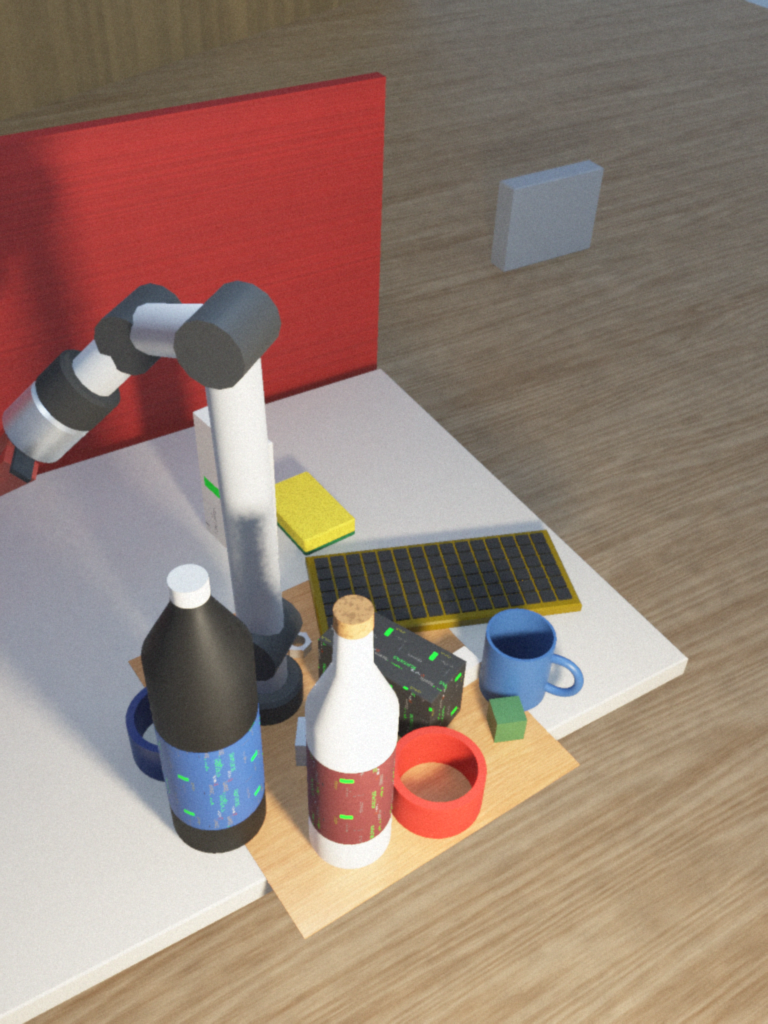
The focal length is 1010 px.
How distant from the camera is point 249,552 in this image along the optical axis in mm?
884

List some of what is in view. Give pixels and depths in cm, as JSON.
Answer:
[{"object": "mug", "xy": [523, 674], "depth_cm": 100.8}]

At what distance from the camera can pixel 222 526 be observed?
3.939 ft

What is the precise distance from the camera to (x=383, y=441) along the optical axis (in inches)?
54.76

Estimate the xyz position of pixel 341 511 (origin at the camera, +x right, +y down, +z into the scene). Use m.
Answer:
(-0.052, -0.001, 1.239)

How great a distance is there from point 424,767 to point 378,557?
0.286 meters

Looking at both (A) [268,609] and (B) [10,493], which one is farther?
(B) [10,493]

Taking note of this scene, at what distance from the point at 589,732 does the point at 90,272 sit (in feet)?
3.836

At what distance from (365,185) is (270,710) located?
732mm

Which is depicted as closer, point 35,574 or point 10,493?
point 35,574

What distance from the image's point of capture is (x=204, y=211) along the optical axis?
1.251 meters

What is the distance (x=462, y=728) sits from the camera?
3.382ft

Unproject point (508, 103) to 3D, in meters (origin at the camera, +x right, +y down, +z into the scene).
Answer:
(0.522, -1.714, 4.225)

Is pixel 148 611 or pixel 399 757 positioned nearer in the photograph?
pixel 399 757

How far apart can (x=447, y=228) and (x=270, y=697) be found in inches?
102.30

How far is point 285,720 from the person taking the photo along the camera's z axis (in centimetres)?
102.6

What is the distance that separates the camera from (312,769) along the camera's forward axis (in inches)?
32.99

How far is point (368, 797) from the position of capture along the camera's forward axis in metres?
0.841
